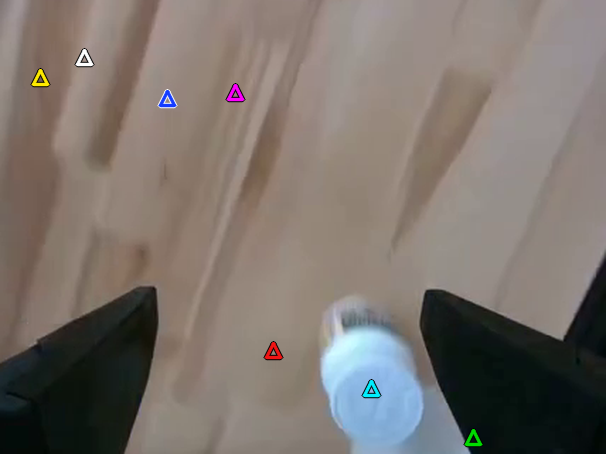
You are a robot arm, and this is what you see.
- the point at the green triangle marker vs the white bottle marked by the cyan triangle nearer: The point at the green triangle marker
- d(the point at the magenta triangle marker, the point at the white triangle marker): 11 centimeters
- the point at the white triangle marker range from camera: 31 centimeters
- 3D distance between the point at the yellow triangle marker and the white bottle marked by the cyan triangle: 31 centimeters
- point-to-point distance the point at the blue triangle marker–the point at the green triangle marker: 29 centimeters
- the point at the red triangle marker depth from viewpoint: 34 centimeters
